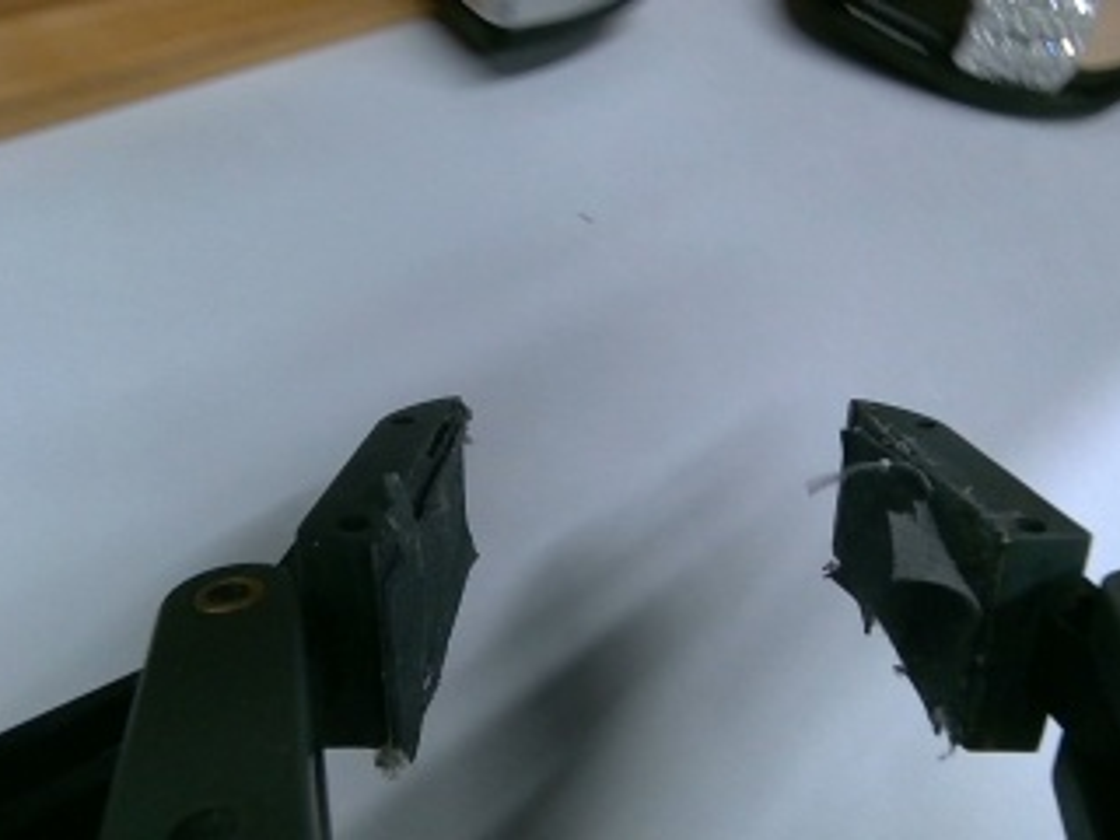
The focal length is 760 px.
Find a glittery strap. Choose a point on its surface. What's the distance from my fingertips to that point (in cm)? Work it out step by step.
Where the fingertips would meet: at (656, 470), depth: about 11.4 cm
Glittery strap: at (1020, 43), depth: about 19.8 cm
Forward = object depth - fingertip depth = 19.8 - 11.4 = 8.4 cm
Right of the fingertips: about 10.3 cm
Down from the fingertips: about -10.6 cm
Straight-line distance = sqrt(forward^2 + right^2 + down^2) = sqrt(8.4^2 + 10.3^2 + (-10.6)^2) = 17.0 cm
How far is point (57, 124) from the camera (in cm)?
15.5
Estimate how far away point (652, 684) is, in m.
0.126
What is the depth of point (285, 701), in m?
0.055
